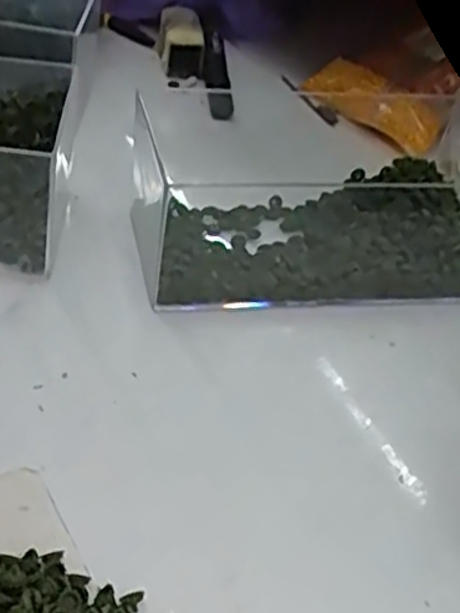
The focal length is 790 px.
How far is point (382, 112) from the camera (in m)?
0.518
